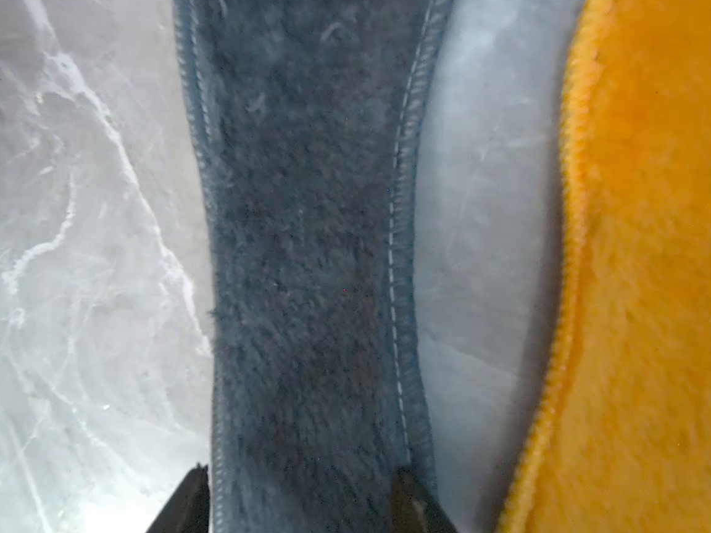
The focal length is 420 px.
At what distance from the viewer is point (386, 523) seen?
0.370 ft

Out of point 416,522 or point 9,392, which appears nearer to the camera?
point 416,522

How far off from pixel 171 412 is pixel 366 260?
0.073 m

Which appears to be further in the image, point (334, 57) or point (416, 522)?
point (334, 57)

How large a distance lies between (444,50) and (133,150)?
0.326 ft

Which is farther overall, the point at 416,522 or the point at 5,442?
the point at 5,442

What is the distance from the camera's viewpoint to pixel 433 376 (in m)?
0.120

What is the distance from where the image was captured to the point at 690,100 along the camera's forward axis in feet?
0.377

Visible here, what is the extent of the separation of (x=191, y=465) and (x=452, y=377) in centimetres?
8.0

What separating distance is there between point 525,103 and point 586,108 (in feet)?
0.047

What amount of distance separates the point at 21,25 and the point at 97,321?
10.1 cm

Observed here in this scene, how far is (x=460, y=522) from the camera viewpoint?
0.118 metres

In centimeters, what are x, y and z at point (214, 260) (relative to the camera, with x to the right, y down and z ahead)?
(-4.3, -0.2, 12.0)

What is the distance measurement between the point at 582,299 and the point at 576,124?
0.043 metres

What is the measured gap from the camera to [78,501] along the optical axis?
0.120m

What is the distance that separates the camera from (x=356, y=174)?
0.118m

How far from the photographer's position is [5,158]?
0.126 m

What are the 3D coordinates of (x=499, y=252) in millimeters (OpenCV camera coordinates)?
(38, -4, 121)

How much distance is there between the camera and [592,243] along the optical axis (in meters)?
0.114

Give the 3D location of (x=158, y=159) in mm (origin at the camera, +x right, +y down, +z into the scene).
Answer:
(-63, -32, 124)

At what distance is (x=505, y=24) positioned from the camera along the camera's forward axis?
0.403 feet
